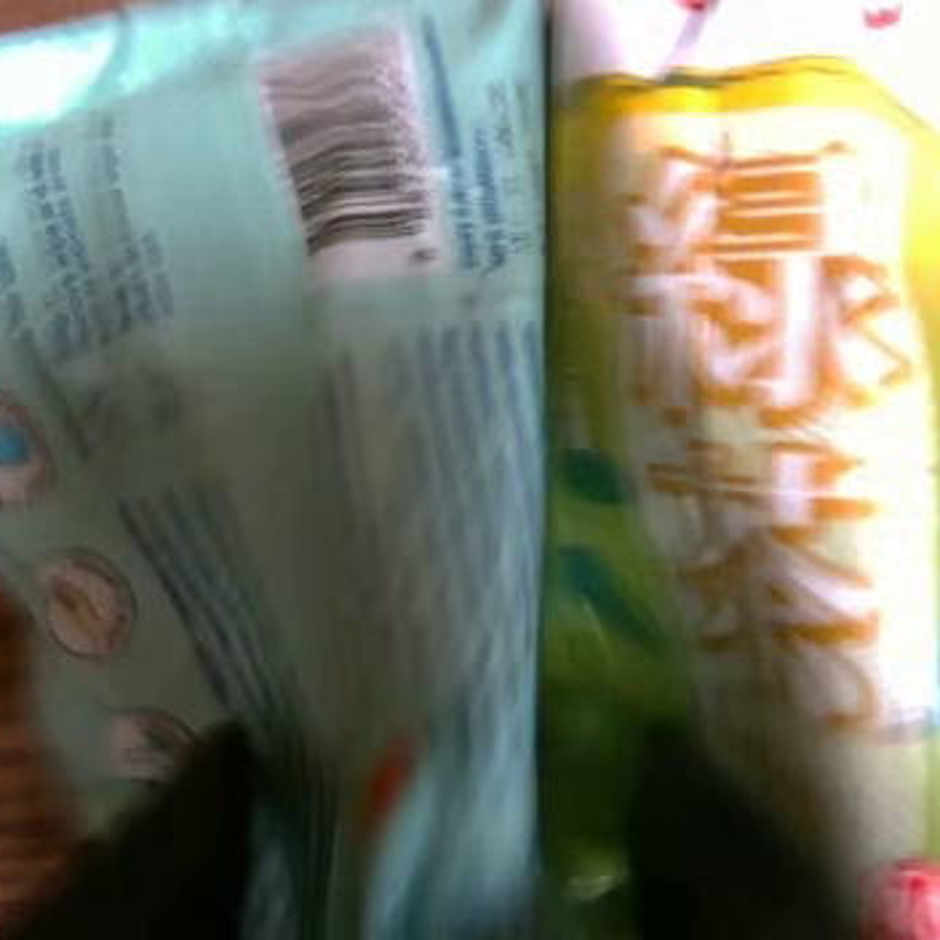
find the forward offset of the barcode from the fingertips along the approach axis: 2.5 cm
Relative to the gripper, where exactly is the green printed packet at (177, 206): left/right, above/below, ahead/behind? 2.7 cm to the left / 5.6 cm up / 2.6 cm forward
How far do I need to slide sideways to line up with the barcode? 0.9 cm to the left
